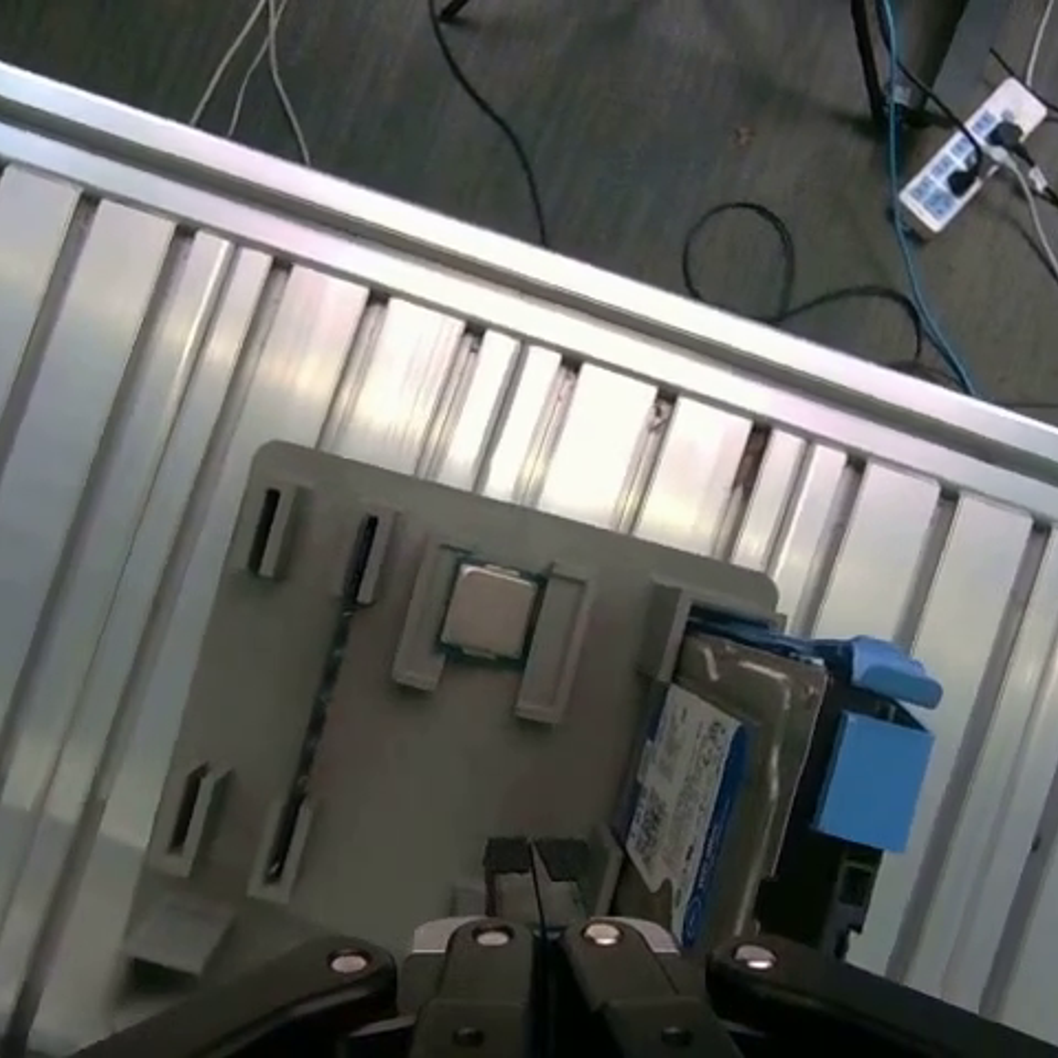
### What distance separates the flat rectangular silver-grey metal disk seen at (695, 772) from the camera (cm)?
around 25.0 cm

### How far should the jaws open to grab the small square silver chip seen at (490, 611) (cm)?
around 3.0 cm

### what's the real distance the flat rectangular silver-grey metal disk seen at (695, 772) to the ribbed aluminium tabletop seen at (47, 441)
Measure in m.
around 0.268 m

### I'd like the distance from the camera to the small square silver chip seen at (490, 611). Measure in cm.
around 32.4 cm

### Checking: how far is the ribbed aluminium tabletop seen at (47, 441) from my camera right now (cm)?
around 33.9 cm

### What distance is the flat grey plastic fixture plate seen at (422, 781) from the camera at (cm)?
around 33.0 cm

